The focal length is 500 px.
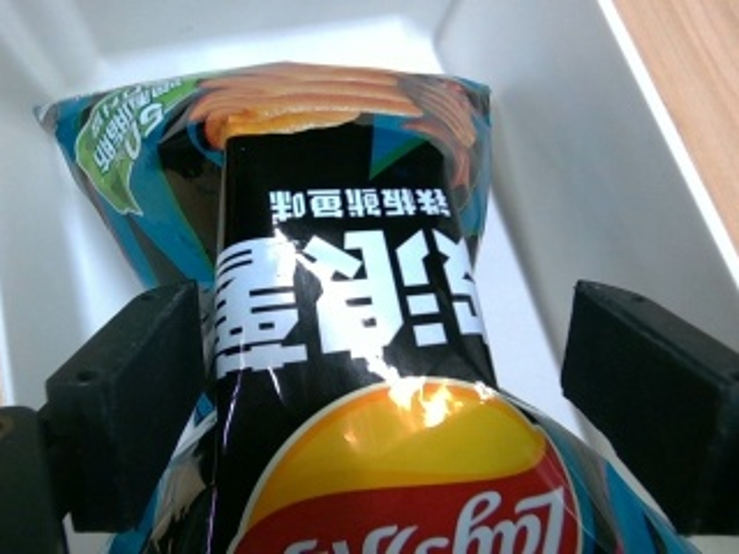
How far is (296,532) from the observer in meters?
0.07

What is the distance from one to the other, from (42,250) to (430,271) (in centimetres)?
15.1

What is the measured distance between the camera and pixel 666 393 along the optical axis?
76 millimetres

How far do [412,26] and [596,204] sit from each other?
0.13 meters

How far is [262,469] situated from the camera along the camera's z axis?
0.07 metres

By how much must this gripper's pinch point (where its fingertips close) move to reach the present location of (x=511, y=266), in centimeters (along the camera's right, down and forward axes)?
(5.8, -1.1, 10.6)

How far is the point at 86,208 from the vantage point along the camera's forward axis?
0.19 meters

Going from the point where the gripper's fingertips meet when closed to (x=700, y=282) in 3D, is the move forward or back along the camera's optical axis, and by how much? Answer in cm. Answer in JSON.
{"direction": "forward", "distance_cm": 3.8}

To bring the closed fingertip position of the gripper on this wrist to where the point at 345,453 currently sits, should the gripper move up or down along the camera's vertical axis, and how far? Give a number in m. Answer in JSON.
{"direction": "down", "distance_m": 0.020}

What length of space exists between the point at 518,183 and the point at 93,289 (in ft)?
0.57

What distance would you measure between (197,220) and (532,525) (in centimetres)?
9.6

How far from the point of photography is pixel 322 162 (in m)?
0.10

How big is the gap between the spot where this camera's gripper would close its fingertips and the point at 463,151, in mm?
43

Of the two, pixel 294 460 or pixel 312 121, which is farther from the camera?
pixel 312 121

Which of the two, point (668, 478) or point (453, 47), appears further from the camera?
point (453, 47)

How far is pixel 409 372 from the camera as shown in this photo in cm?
8.0

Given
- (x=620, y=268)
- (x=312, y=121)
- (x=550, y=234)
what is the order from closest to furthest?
(x=312, y=121) < (x=620, y=268) < (x=550, y=234)

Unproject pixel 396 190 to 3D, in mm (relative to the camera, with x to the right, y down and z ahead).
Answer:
(5, -17, 96)

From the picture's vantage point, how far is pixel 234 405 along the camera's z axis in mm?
76

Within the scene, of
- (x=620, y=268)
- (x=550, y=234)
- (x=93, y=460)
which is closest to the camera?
(x=93, y=460)

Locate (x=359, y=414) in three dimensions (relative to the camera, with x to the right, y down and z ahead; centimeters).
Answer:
(-0.2, 2.1, 7.7)

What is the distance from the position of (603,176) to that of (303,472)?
148 mm

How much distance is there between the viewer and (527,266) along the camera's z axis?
0.713ft

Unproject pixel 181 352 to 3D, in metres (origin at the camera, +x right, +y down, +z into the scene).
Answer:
(-0.032, 0.013, 0.083)

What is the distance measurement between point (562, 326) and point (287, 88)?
14.7 centimetres

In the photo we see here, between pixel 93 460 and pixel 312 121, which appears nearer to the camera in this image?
pixel 93 460

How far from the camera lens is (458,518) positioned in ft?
0.26
